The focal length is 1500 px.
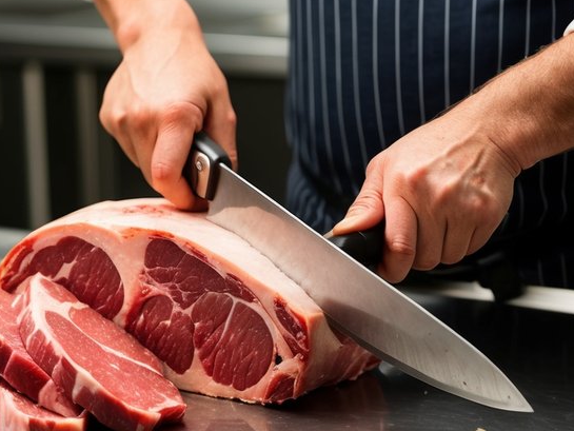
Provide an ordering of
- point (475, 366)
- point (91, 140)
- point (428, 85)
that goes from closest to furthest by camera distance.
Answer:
1. point (475, 366)
2. point (428, 85)
3. point (91, 140)

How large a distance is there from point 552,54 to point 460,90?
0.28 meters

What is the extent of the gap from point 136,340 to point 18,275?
0.15 metres

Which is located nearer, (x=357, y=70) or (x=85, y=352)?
(x=85, y=352)

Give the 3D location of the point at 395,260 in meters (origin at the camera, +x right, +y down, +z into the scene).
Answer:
(0.09, 0.04, 1.29)

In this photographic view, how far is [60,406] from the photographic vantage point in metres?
1.22

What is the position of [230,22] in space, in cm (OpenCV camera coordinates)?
(-13, -43, 334)

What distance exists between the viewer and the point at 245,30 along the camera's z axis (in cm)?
319

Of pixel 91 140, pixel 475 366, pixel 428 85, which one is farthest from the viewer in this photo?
pixel 91 140

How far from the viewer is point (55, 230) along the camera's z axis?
141 cm

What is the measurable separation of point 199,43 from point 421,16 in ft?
0.81

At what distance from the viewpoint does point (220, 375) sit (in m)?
1.32

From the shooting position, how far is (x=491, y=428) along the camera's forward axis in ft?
4.07

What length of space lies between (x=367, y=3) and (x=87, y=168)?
5.66ft

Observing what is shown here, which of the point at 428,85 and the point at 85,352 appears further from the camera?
the point at 428,85

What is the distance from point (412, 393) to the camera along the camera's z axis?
133 cm

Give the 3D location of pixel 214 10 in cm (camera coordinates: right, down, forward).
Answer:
(-17, -49, 358)

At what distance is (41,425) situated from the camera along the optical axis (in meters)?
1.19

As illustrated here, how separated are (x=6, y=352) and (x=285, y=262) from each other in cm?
27

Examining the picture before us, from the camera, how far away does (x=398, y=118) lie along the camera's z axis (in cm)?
165

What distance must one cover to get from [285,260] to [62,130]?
202 cm

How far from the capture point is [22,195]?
3429mm
